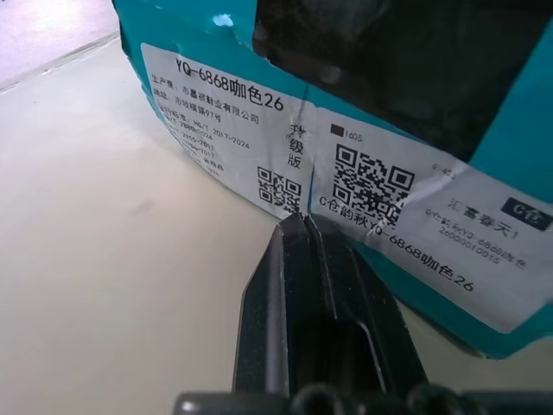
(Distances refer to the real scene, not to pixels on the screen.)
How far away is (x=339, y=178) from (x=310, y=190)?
0.46 inches

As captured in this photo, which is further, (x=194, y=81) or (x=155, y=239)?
(x=155, y=239)

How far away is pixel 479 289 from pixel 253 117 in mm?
64

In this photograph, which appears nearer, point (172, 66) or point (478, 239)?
point (478, 239)

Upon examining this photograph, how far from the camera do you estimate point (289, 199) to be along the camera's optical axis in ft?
0.320

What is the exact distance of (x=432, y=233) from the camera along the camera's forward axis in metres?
0.069

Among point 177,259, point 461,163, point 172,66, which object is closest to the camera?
point 461,163

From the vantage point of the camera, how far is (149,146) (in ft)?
0.460

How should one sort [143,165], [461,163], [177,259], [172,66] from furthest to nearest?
[143,165] > [177,259] > [172,66] > [461,163]

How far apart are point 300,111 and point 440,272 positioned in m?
0.047

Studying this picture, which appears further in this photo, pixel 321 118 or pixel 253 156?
pixel 253 156

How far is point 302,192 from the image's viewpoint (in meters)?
0.092

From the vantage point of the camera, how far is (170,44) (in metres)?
0.083

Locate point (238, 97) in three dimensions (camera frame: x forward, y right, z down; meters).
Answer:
(0.084, -0.010, -0.027)

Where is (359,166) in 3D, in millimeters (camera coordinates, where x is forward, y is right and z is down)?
(73, 18, -9)

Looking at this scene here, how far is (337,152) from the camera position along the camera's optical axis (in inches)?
2.95

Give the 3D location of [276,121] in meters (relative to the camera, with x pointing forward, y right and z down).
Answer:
(0.083, 0.000, -0.021)

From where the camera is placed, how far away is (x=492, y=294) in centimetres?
6.8

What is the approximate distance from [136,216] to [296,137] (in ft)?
0.217

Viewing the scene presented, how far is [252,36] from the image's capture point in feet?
0.233

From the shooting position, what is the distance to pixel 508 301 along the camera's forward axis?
0.219 ft

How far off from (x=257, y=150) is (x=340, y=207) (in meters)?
0.027
